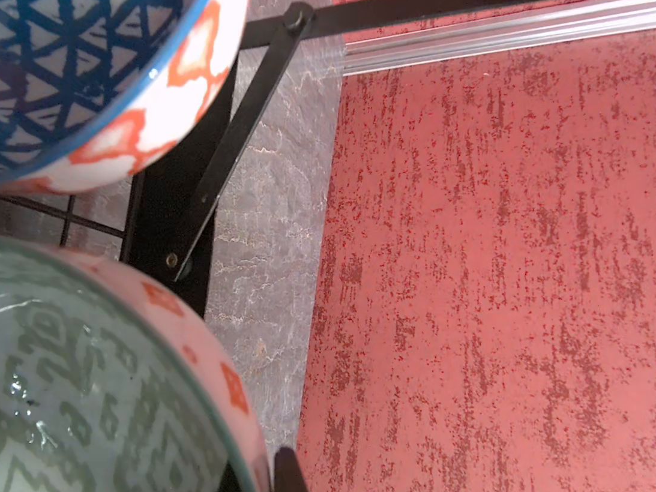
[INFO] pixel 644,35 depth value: 0.601 m
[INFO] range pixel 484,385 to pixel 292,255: 0.271 m
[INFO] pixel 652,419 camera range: 0.478 m
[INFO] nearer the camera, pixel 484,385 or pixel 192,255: pixel 192,255
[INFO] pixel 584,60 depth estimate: 0.612 m
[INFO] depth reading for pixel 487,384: 0.520 m
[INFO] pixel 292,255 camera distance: 0.453 m
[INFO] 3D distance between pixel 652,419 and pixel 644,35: 0.440 m
